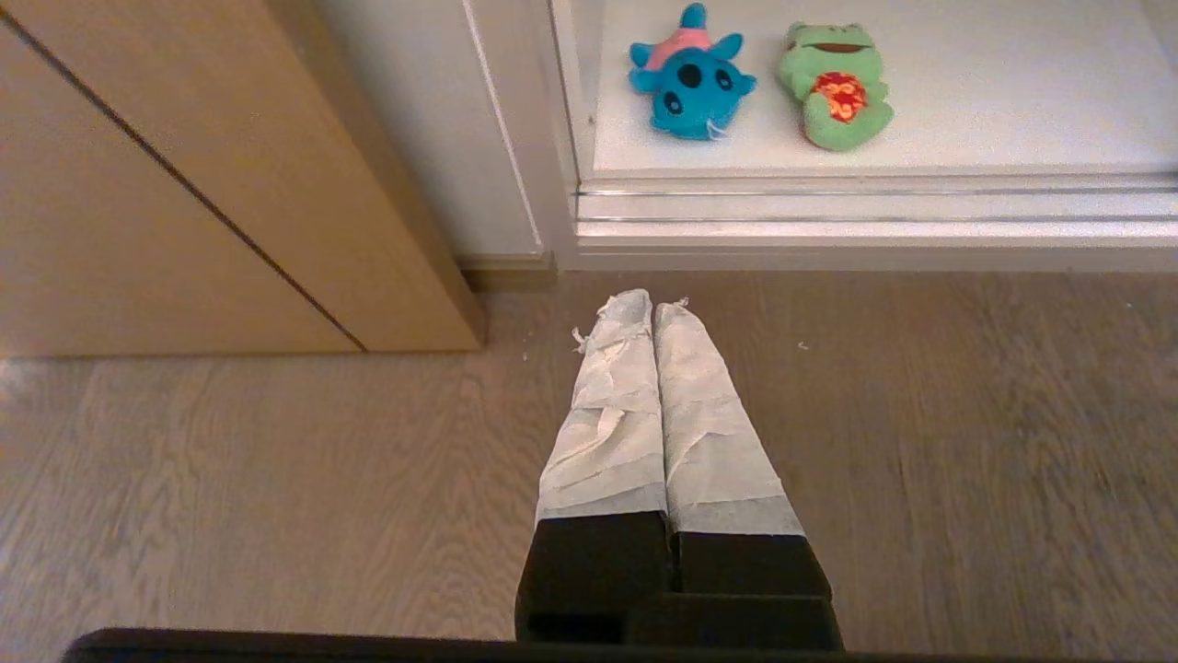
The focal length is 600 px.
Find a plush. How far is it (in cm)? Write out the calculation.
Pixel: (697, 86)
Edges: (652, 107), (741, 46)
Size in pixels = √((741 − 652)² + (107 − 46)²) = 108 px
Real size ≈ 15.2 cm
Depth = focal length × real size / size in pixels = 600 × 15.2 / 108 = 84.4 cm
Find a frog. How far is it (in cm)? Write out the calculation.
Pixel: (832, 63)
Edges: (794, 99), (881, 58)
Size in pixels = √((881 − 794)² + (99 − 58)²) = 96 px
Real size ≈ 12.1 cm
Depth = focal length × real size / size in pixels = 600 × 12.1 / 96 = 75.6 cm
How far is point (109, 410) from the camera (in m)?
0.848
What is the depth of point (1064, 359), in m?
0.754
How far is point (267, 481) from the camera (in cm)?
78.2
